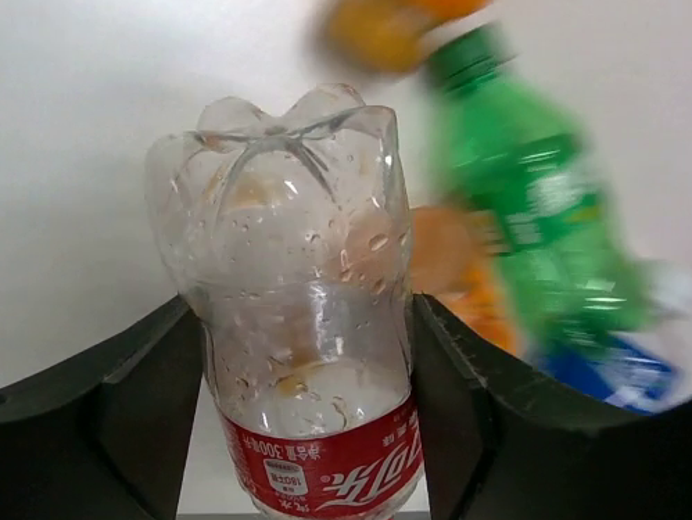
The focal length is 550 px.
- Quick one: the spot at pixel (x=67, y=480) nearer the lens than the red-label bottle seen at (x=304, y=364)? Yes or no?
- yes
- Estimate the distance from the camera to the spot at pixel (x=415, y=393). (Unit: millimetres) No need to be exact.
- 136 mm
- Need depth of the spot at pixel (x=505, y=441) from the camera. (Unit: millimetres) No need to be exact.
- 69 mm
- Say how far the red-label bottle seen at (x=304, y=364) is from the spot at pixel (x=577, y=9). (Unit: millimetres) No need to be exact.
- 247 mm
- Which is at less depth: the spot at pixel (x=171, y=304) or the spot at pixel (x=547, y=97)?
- the spot at pixel (x=171, y=304)
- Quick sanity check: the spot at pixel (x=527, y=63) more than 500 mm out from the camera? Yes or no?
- no
